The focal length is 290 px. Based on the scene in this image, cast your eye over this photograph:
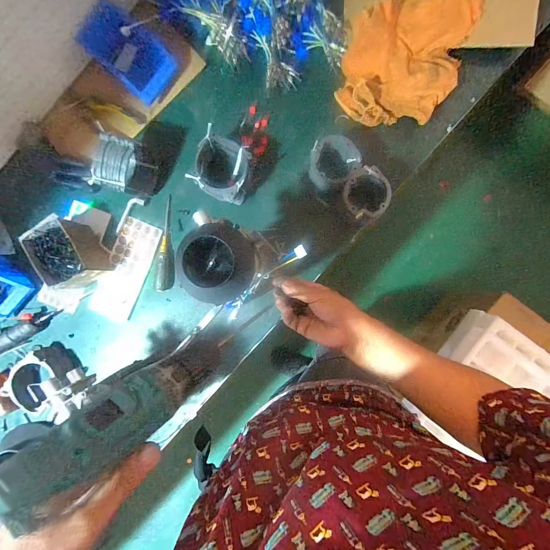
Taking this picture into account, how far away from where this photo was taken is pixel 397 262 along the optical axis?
4.991ft

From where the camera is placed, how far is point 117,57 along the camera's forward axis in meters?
0.67

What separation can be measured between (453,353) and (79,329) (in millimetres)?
1016

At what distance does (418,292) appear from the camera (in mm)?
1517

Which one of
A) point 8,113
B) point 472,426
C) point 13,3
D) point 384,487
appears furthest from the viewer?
point 8,113

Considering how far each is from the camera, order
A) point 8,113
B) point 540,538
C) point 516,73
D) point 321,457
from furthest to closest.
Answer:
point 516,73 → point 8,113 → point 321,457 → point 540,538

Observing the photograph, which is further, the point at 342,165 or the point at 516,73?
the point at 516,73

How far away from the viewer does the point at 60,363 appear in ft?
2.39

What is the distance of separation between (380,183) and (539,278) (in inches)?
48.30

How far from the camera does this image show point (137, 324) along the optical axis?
0.75 m

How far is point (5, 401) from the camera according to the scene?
2.388 feet

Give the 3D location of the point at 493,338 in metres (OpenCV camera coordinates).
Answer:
(0.632, 0.185, 0.789)

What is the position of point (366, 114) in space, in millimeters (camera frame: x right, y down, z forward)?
(206, -354, 653)

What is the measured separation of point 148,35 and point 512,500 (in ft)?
3.03

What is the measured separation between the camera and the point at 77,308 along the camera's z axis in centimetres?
76.3

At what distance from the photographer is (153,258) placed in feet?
2.40

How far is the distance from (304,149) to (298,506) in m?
0.69

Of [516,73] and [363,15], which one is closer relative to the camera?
[363,15]

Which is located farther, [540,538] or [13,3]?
[13,3]

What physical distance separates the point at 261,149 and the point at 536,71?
1148 millimetres

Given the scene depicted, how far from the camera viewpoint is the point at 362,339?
397 millimetres

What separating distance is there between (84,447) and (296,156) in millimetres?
678

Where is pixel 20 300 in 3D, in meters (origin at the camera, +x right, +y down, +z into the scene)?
(-0.612, 0.066, 0.736)
